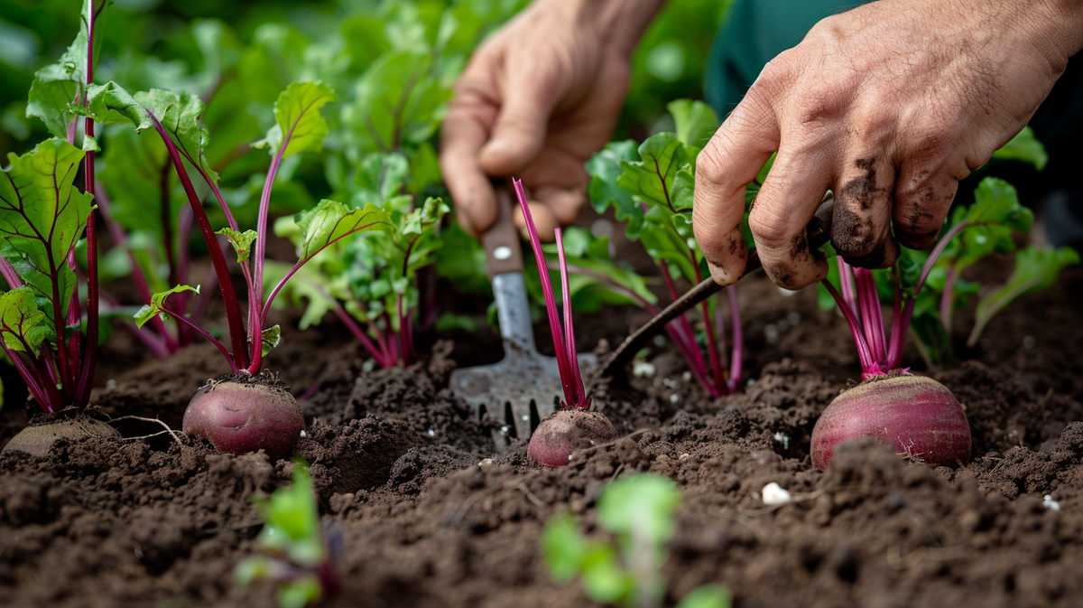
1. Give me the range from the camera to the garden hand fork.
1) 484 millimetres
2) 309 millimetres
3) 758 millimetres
1
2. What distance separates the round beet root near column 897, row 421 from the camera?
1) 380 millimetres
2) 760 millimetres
1
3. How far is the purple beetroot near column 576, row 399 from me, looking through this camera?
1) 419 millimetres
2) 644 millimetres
1
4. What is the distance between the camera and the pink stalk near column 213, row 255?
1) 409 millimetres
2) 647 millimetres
1
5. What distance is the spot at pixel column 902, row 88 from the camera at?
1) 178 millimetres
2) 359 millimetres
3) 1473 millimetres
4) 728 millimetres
2
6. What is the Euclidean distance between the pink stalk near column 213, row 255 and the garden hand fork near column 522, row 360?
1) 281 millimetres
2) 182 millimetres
2
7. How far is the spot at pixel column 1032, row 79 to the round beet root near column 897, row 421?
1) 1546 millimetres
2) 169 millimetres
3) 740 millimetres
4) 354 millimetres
2
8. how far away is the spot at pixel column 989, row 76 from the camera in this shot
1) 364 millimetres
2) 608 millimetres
1
